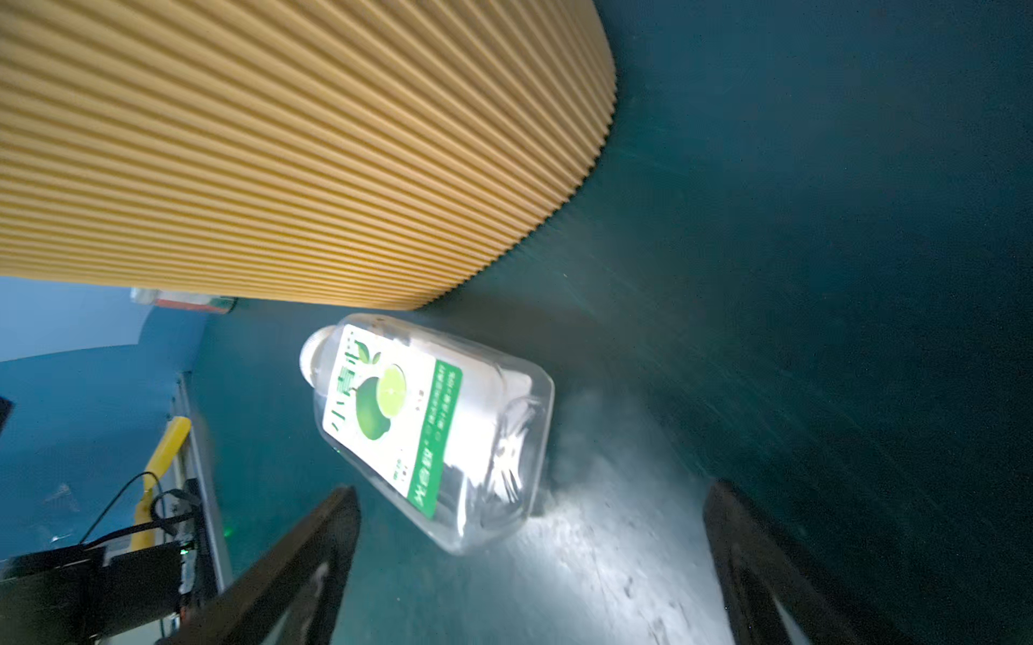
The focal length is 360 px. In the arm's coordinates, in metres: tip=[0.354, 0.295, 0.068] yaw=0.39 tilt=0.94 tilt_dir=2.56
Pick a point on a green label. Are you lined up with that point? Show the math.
Green label: at (428, 466)
Going straight down, the gripper lands at: (606, 470)
Error right in the image ≈ -0.054 m
Error up in the image ≈ 0.002 m
Image right, in the arm's axes = (cos(yaw), sin(yaw)) = (cos(0.39), sin(0.39)) = (0.925, 0.380)
Image up, in the arm's axes = (-sin(yaw), cos(yaw)) = (-0.380, 0.925)
Move = error right × image right + error up × image up = -0.054 × (0.925, 0.380) + 0.002 × (-0.380, 0.925) = (-0.051, -0.019) m
New position = tip + move = (0.354, 0.295) + (-0.051, -0.019) = (0.303, 0.276) m
Distance to move = √((-0.051)² + (-0.019)²) = 0.054 m
Lined up (within 0.02 m)? 0.054 ≥ 0.02, so no
